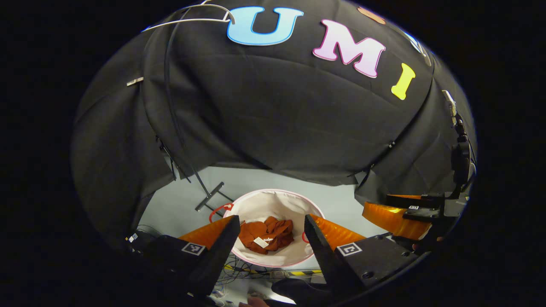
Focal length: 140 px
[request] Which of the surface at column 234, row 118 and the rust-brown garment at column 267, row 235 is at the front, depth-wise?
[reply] Looks like the rust-brown garment at column 267, row 235.
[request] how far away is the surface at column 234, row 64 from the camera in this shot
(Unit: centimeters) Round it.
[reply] Roughly 43 centimeters.
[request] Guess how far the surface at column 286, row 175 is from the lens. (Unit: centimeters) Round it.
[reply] I'd estimate 103 centimeters.
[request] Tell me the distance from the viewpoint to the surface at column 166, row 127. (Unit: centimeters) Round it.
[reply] About 65 centimeters from the camera.
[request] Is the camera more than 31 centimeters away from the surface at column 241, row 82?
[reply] Yep
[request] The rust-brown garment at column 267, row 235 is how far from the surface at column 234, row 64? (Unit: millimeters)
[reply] The distance is about 847 millimeters.
